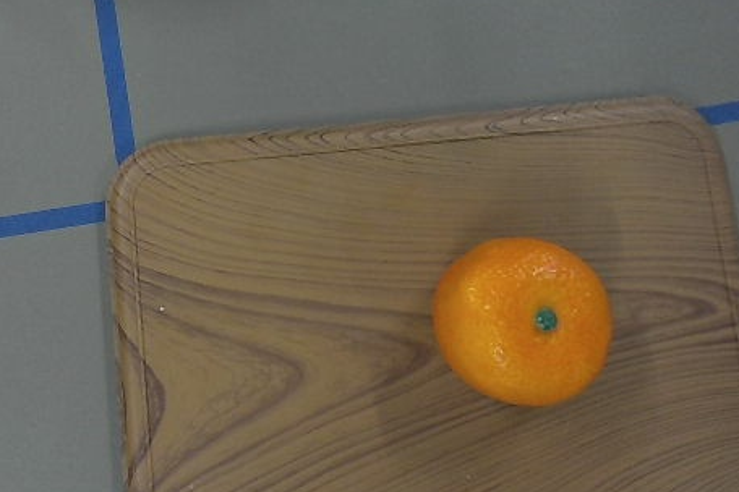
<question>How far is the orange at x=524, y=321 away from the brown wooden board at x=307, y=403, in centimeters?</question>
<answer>10.3 cm</answer>
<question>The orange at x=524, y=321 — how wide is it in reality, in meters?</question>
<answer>0.072 m</answer>
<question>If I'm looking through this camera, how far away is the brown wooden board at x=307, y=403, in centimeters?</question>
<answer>33.9 cm</answer>
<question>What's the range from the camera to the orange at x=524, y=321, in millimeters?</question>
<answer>302 mm</answer>
